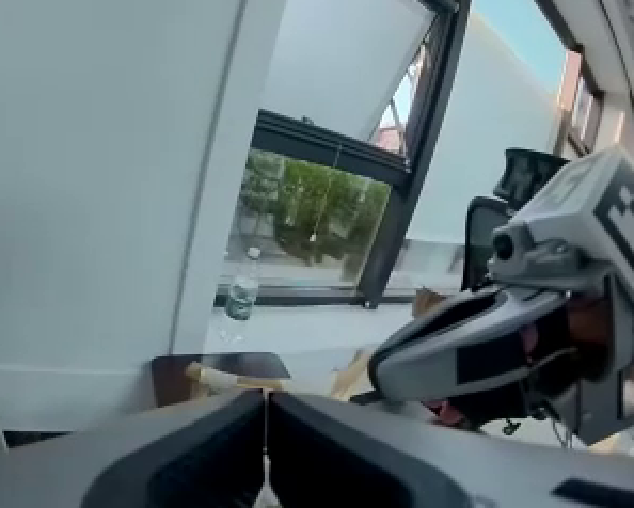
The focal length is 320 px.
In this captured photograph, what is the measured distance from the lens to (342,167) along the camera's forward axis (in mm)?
1266

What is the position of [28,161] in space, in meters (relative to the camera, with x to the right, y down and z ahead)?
(-0.598, -0.194, 0.498)

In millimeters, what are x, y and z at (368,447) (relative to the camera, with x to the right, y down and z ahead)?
(14, 48, 75)

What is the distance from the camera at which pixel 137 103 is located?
0.583m

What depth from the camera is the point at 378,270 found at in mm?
1644

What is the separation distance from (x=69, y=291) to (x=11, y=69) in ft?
1.717

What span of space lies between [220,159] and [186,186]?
0.348ft

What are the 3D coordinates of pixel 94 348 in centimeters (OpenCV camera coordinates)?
(-58.4, 26.6, 72.3)

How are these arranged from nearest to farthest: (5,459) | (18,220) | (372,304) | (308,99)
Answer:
(5,459) → (18,220) → (308,99) → (372,304)

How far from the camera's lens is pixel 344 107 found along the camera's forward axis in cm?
133.5

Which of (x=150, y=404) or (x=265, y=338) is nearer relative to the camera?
(x=150, y=404)

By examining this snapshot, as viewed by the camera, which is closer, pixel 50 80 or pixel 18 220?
pixel 50 80

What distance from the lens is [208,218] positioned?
0.759 m

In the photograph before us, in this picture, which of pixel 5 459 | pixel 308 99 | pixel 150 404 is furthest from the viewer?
pixel 308 99

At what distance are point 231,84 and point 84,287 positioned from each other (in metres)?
0.608

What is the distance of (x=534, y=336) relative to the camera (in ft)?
0.520

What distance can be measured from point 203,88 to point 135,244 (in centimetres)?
40.4

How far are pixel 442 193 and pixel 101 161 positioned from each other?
5.599 ft

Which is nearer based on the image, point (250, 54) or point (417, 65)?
point (250, 54)

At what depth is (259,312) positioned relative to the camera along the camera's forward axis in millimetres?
1254

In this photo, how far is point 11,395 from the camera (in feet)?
2.048

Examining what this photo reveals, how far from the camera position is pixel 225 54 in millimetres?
641

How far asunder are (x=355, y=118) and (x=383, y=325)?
971 mm
